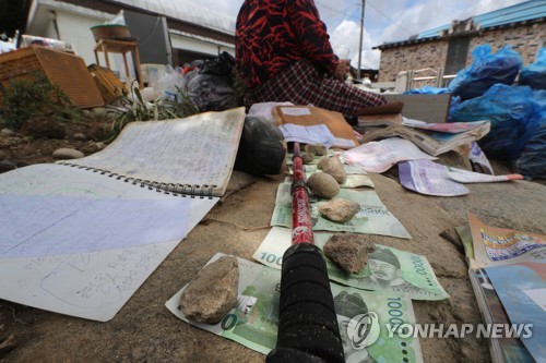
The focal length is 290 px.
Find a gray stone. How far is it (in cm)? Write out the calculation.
Position in the image: (212, 291)
Endpoints: (191, 319), (236, 258)
Span in the image = sqrt((236 - 191)^2 + (319 - 258)^2) = 76 px
True span ≈ 4.7 cm
Distance from the camera = focal length * true span / span in the image = 290 * 4.7 / 76 = 17.9 cm
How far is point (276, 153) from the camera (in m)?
0.386
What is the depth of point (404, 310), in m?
0.192
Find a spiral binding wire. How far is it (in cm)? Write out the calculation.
Position in the image: (155, 184)
Endpoints: (59, 162), (212, 195)
Span in the image = sqrt((212 - 59)^2 + (195 - 162)^2) = 157 px
True span ≈ 16.0 cm
Distance from the camera = focal length * true span / span in the image = 290 * 16.0 / 157 = 29.6 cm
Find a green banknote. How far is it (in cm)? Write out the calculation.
Position in the image: (348, 312)
Endpoints: (167, 301), (416, 338)
Span in the image = sqrt((416 - 167)^2 + (338 - 301)^2) = 252 px
True span ≈ 15.9 cm
Distance from the camera = focal length * true span / span in the image = 290 * 15.9 / 252 = 18.3 cm
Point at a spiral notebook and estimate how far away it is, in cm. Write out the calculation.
Position in the image: (174, 154)
Endpoints: (58, 162), (237, 145)
Span in the image = sqrt((237 - 58)^2 + (162 - 145)^2) = 180 px
True span ≈ 21.8 cm
Distance from the camera = focal length * true span / span in the image = 290 * 21.8 / 180 = 35.1 cm
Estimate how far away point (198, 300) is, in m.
0.180
